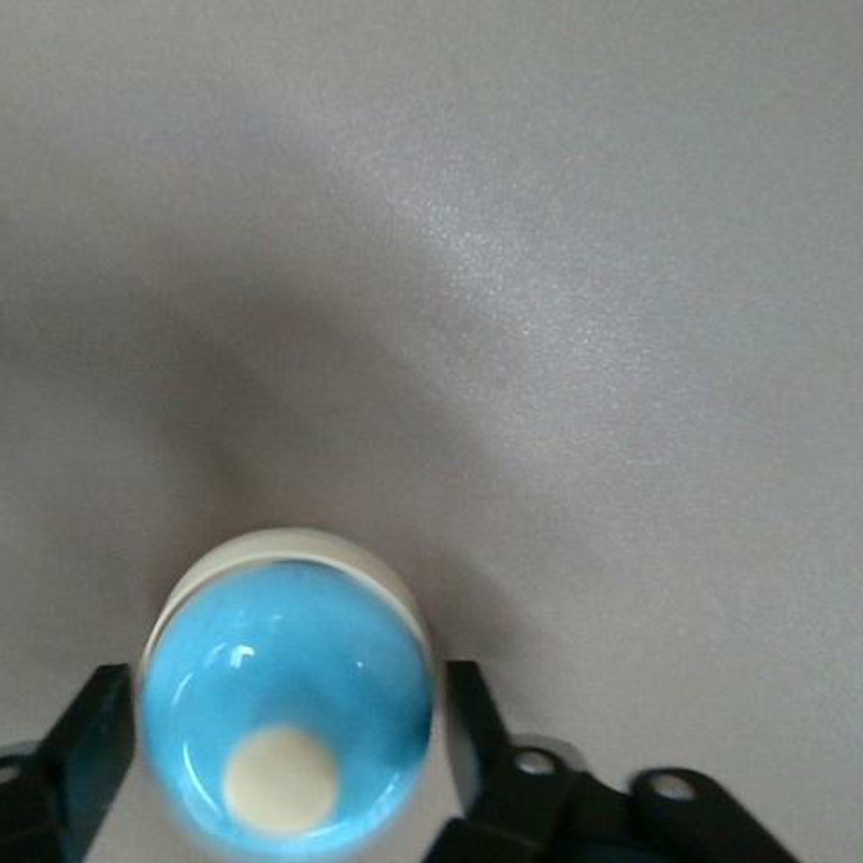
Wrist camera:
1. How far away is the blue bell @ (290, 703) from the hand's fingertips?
4.8 centimeters.
